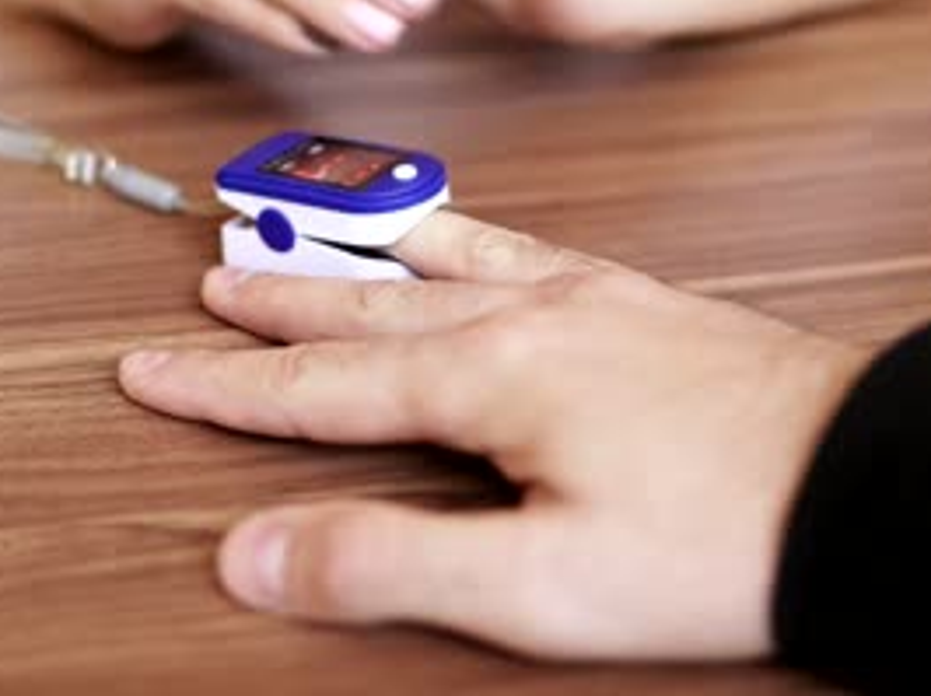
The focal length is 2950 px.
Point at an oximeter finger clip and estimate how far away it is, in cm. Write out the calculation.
Position in the image: (327, 204)
Opposite edges: (225, 204), (446, 197)
Apparent size = sqrt((446 - 225)**2 + (204 - 197)**2) = 221 px
True size ~ 5.6 cm
Distance from the camera = focal length * true size / apparent size = 2950 * 5.6 / 221 = 74.8 cm
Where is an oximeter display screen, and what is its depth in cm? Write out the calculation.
Position in the image: (334, 162)
Opposite edges: (267, 162), (400, 159)
Apparent size = sqrt((400 - 267)**2 + (162 - 159)**2) = 133 px
True size ~ 3.4 cm
Distance from the camera = focal length * true size / apparent size = 2950 * 3.4 / 133 = 75.4 cm
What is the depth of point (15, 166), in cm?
83.7
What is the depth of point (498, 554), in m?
0.632
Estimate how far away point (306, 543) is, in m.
0.644
